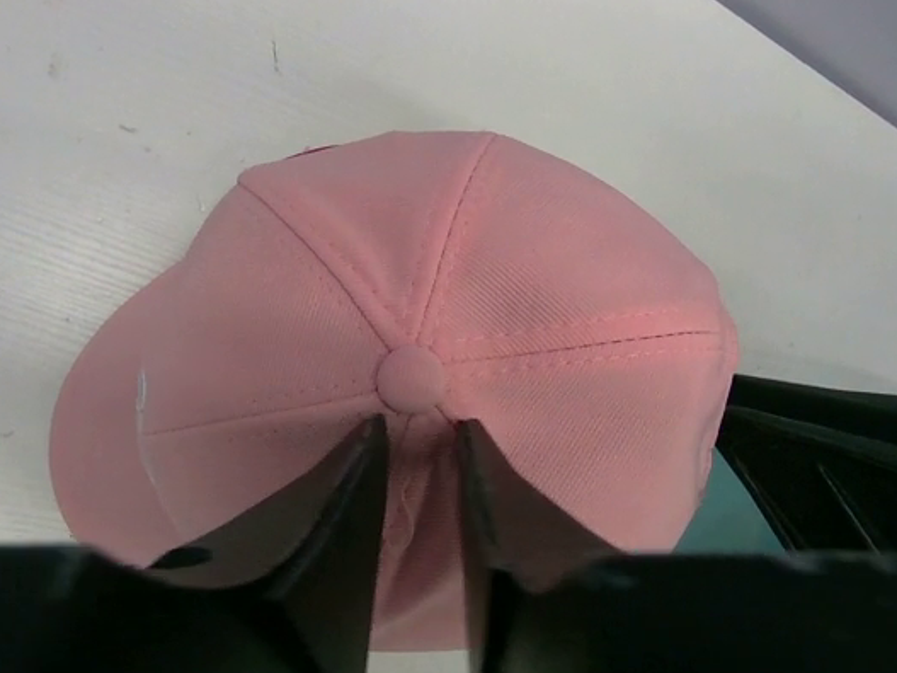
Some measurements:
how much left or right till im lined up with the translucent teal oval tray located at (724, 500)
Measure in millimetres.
Probably 202 mm right.
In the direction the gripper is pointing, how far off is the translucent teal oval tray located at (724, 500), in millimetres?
143 mm from the fingertips.
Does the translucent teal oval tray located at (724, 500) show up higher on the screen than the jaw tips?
No.
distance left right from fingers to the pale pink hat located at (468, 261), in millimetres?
About 9 mm right, I think.
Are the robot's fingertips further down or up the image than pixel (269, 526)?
In the image, the robot's fingertips appear further up.
